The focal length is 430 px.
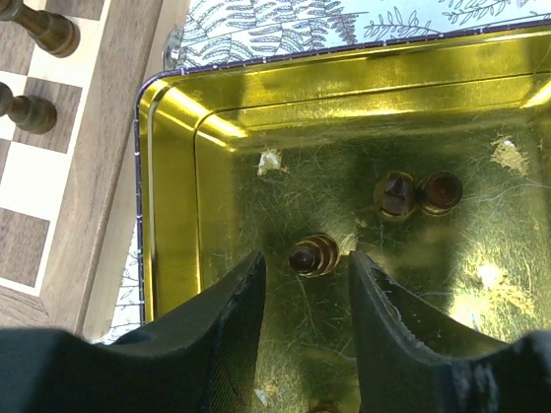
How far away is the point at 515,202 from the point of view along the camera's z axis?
166 mm

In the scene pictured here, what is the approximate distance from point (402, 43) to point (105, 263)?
15.5 cm

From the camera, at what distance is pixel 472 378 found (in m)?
0.041

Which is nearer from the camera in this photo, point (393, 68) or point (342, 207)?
point (393, 68)

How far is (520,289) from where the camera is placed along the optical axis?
6.46 inches

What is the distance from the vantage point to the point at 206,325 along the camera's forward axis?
0.083 metres

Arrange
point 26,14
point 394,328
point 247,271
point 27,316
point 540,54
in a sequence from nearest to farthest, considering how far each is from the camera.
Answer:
point 394,328 → point 247,271 → point 540,54 → point 26,14 → point 27,316

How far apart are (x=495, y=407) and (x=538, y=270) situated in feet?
0.502

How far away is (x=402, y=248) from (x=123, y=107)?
0.135 metres

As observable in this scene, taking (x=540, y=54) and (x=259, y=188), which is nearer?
(x=540, y=54)

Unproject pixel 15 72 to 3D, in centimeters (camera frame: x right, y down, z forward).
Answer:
(-12.0, -6.2, 20.6)

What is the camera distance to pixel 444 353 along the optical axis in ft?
0.207

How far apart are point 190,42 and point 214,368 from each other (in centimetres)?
18.2

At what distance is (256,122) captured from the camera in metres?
0.195

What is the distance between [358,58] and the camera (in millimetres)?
142

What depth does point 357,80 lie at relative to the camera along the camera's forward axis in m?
0.160

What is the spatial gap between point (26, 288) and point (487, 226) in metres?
0.203

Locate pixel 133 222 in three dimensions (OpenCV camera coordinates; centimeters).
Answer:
(-6.8, 0.8, 21.0)

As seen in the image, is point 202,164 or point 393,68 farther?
point 202,164

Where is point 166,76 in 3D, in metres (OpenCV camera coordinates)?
(-0.038, -0.046, 0.153)

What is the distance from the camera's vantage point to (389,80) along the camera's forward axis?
0.161 m

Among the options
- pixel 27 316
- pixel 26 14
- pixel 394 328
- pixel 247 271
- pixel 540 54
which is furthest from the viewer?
pixel 27 316

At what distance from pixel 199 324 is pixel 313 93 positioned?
0.116 meters
